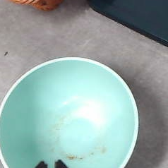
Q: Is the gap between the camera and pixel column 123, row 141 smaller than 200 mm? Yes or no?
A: no
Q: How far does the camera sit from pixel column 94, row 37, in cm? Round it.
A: around 35 cm
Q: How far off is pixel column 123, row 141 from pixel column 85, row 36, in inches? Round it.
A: around 5 in
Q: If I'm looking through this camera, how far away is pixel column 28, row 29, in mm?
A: around 373 mm
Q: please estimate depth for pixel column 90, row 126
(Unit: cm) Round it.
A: around 31 cm
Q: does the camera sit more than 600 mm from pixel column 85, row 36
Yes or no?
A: no
